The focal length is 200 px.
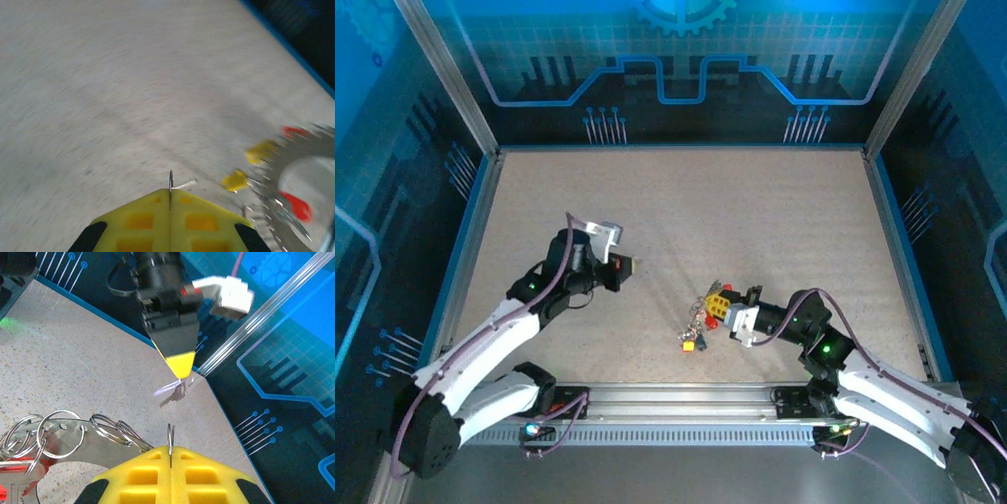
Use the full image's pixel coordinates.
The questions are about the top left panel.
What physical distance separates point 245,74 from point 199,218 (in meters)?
0.460

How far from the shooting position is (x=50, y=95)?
27.8cm

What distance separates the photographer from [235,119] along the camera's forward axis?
0.387 metres

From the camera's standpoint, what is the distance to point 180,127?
0.332 m

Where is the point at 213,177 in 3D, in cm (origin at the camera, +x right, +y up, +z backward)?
(7.0, -7.8, -30.9)

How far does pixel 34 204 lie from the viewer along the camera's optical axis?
21.5cm

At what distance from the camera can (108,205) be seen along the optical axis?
24.0 centimetres

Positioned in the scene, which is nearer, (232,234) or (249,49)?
(232,234)

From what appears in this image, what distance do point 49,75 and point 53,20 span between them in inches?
4.72

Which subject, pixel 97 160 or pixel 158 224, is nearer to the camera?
pixel 158 224

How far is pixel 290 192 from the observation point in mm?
349

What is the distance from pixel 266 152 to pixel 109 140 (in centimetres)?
19.6

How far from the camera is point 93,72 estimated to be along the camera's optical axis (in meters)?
0.322

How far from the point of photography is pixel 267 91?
0.469 metres

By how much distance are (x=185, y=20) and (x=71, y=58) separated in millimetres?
295

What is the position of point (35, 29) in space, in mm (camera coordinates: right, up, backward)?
(-210, 152, -320)

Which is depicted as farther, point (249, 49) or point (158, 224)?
point (249, 49)

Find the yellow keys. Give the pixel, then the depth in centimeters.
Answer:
[235,180], 28.1 centimeters
